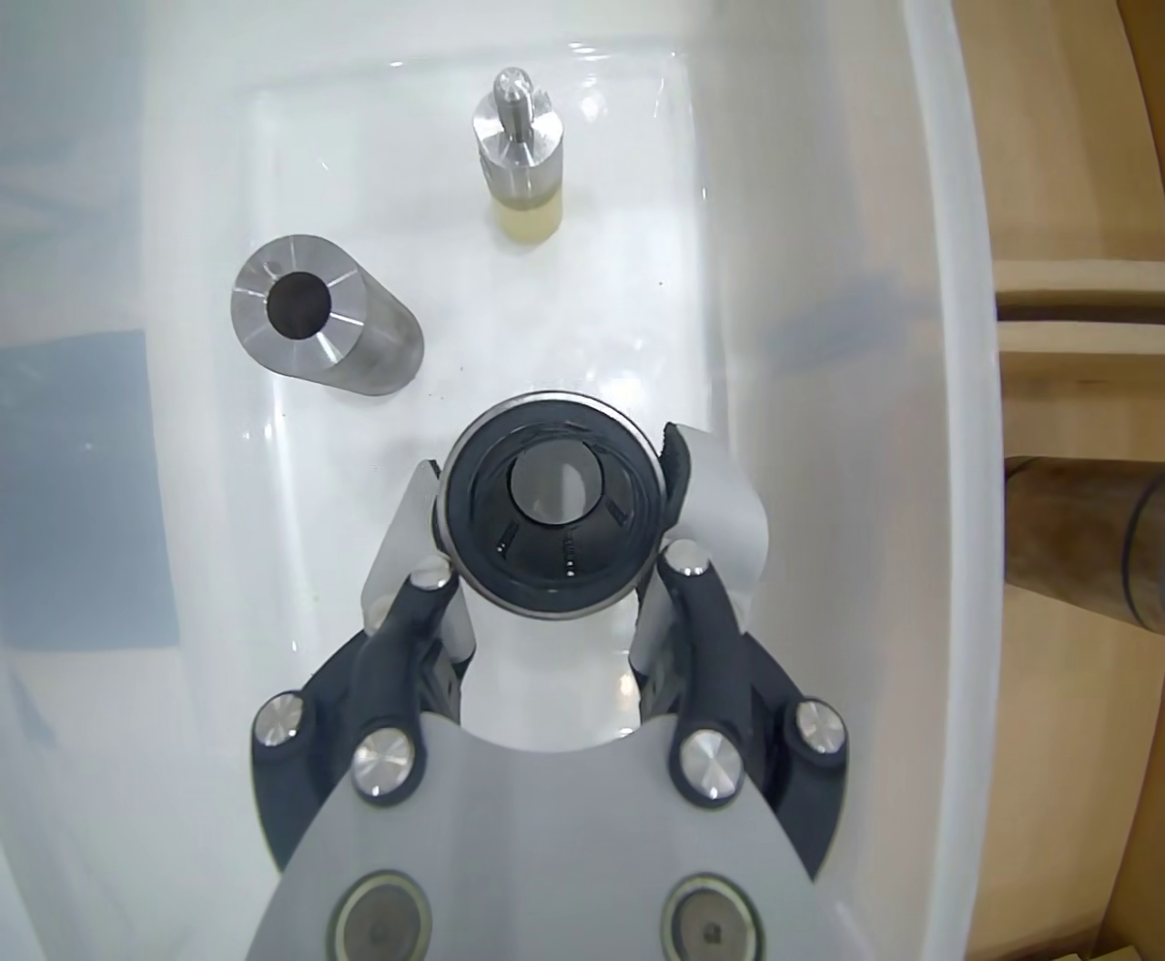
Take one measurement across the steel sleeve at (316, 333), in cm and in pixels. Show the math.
Physical size ≈ 3.6 cm
Edges: (279, 373), (370, 275)
Size in pixels = √((370 - 279)² + (373 - 275)²) = 134 px
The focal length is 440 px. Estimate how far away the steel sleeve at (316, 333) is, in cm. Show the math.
Distance = focal length · physical size / size in pixels = 440 · 3.6 / 134 = 11.8 cm
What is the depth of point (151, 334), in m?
0.16
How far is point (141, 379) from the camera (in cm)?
16.3
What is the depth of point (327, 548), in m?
0.17
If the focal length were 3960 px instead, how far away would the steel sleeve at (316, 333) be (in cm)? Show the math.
Distance = focal length · physical size / size in pixels = 3960 · 3.6 / 134 = 106.4 cm
